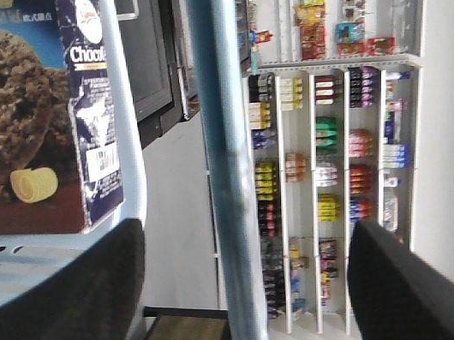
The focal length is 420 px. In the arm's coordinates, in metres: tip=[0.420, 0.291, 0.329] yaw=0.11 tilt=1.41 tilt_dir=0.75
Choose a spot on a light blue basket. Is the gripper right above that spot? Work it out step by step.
Light blue basket: at (132, 169)
Where the gripper would land: left of the picture
Gap right in the picture ~ 0.123 m
Gap up in the picture ~ 0.049 m
Picture right, in the arm's axes = (cos(yaw), sin(yaw)) = (cos(0.11), sin(0.11)) = (0.994, 0.110)
Picture up, in the arm's axes = (-sin(yaw), cos(yaw)) = (-0.110, 0.994)
Move = gap right * picture right + gap up * picture up = 0.123 * (0.994, 0.110) + 0.049 * (-0.110, 0.994) = (0.117, 0.062) m
Goal = tip + move = (0.420, 0.291) + (0.117, 0.062) = (0.537, 0.353) m
Distance to move = sqrt(0.117**2 + 0.062**2) = 0.132 m
Lined up (within 0.02 m)? 0.132 >= 0.02, so no
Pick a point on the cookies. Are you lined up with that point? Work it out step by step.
Cookies: at (49, 109)
Where the gripper would land: left of the picture
Gap right in the picture ~ 0.051 m
Gap up in the picture ~ 0.065 m
Picture right, in the arm's axes = (cos(yaw), sin(yaw)) = (cos(0.11), sin(0.11)) = (0.994, 0.110)
Picture up, in the arm's axes = (-sin(yaw), cos(yaw)) = (-0.110, 0.994)
Move = gap right * picture right + gap up * picture up = 0.051 * (0.994, 0.110) + 0.065 * (-0.110, 0.994) = (0.044, 0.070) m
Goal = tip + move = (0.420, 0.291) + (0.044, 0.070) = (0.464, 0.361) m
Distance to move = sqrt(0.044**2 + 0.070**2) = 0.083 m
Lined up (within 0.02 m)? 0.083 >= 0.02, so no
